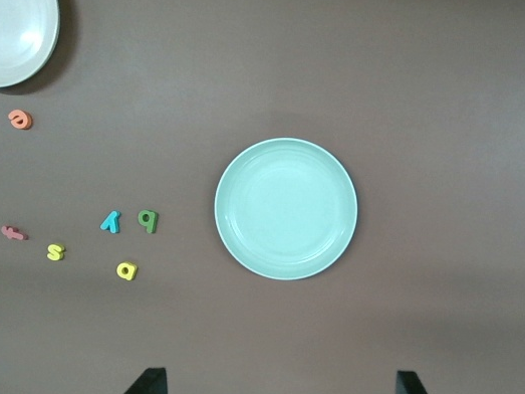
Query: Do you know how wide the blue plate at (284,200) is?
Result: 0.197m
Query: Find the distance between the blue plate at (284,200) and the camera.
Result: 0.557m
